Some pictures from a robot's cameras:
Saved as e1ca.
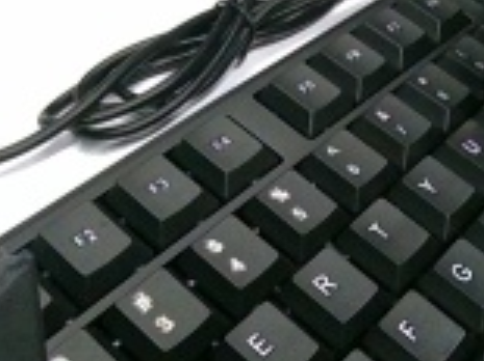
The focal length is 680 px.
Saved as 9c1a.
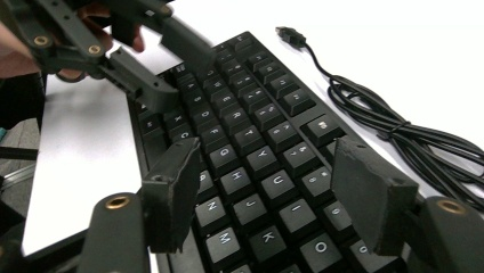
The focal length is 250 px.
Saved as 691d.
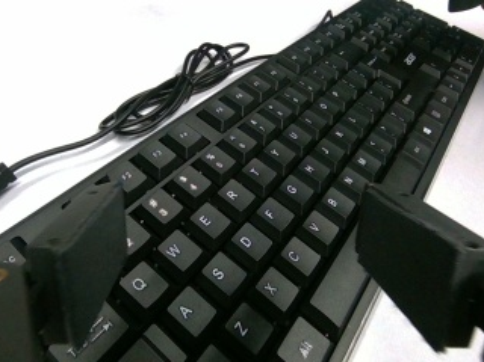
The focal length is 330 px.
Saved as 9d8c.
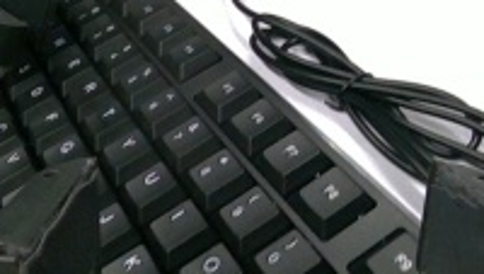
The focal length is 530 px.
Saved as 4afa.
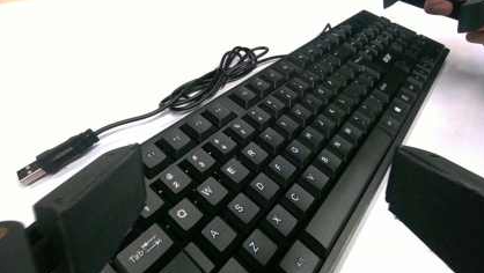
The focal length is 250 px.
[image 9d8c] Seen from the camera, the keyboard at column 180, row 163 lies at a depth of 17.2 cm.
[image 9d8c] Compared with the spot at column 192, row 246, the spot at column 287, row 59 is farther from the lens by 6.1 cm.
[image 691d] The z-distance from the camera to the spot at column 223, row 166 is 15.9 cm.
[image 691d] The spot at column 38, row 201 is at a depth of 14.8 cm.
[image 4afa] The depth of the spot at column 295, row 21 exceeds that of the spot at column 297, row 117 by 15.4 cm.
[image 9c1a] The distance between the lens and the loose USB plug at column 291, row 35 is 22.9 cm.
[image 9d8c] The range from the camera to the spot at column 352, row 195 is 15.1 cm.
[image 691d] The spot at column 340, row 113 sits 21.5 cm from the camera.
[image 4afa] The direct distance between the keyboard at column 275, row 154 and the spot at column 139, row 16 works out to 25.4 cm.
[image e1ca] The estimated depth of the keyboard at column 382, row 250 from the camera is 14.2 cm.
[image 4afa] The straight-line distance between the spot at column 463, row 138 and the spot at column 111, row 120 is 30.7 cm.
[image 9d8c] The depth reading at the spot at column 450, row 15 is 22.9 cm.
